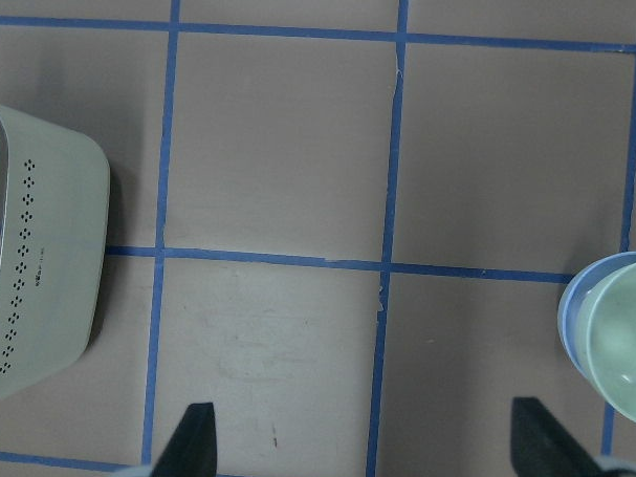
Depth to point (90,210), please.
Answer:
Looks like 469 millimetres.
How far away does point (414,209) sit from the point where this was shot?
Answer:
502 millimetres, roughly.
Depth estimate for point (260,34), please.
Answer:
507 millimetres from the camera.
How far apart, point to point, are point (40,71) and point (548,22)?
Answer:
Somewhere around 534 millimetres.
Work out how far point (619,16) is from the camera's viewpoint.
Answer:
487 millimetres from the camera.
